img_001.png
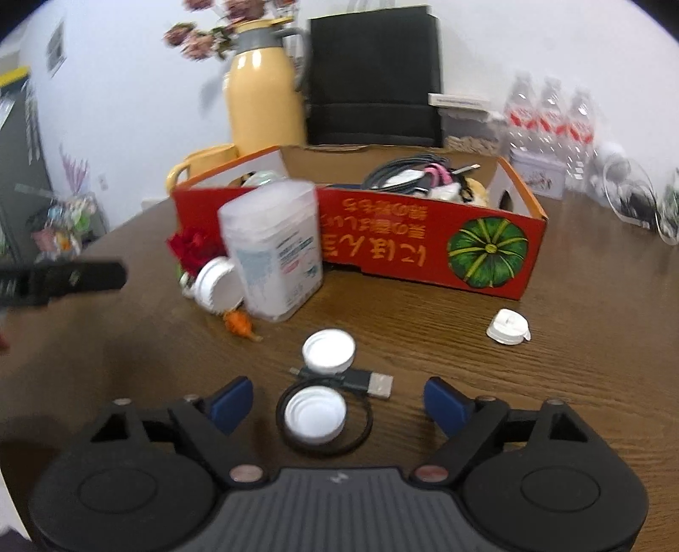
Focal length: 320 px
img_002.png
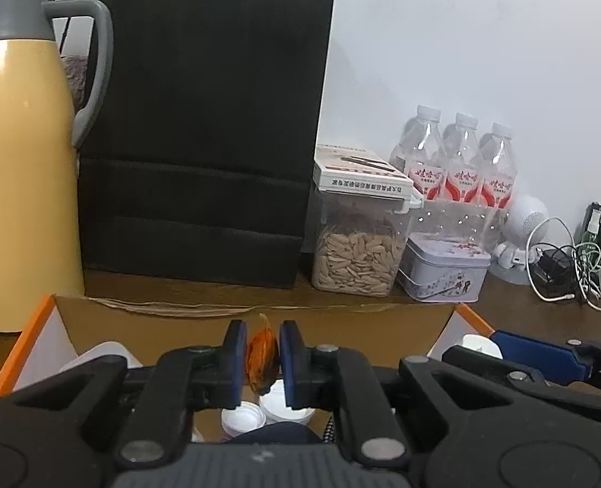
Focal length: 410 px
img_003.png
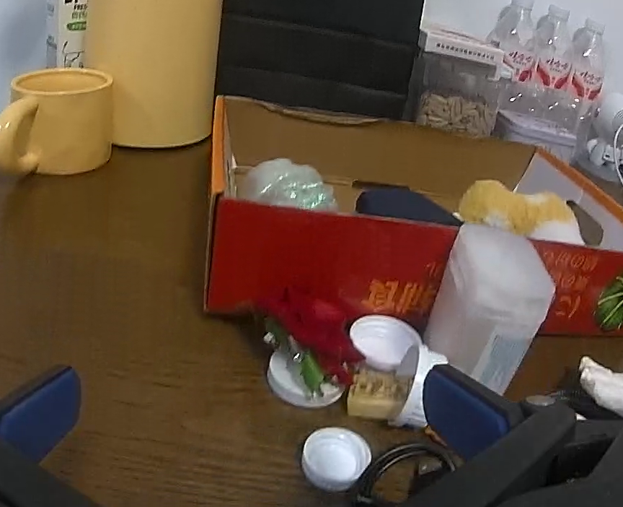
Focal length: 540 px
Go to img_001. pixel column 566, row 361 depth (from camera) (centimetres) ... 17.2
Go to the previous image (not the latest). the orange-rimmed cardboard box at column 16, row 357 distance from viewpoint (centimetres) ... 17.8
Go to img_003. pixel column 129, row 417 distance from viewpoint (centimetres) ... 23.3
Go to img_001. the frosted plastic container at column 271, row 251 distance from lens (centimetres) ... 18.7
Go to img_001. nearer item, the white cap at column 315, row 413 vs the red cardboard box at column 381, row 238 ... white cap
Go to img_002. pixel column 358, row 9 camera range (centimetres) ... 47.6
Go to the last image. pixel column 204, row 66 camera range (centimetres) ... 51.3
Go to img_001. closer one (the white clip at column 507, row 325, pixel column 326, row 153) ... white clip at column 507, row 325
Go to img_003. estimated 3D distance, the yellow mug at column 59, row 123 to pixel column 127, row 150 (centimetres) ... 9.9
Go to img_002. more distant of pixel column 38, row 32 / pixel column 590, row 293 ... pixel column 590, row 293
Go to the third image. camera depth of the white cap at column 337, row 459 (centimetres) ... 22.4
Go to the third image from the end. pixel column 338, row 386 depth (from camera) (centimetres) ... 17.1
